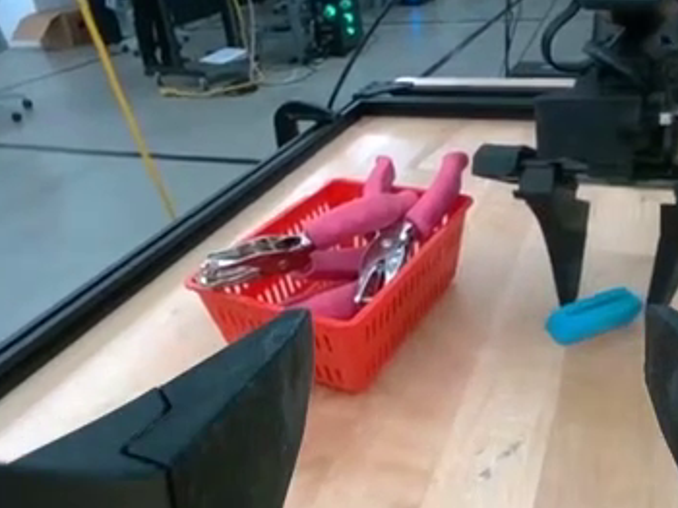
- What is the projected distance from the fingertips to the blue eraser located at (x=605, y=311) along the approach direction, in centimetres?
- 22.7cm.
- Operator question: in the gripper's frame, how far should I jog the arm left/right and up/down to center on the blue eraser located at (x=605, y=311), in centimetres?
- Right by 9.9cm, then down by 11.7cm.
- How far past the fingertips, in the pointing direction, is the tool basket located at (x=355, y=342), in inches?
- 6.8in.
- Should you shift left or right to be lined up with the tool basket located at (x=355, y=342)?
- Left.
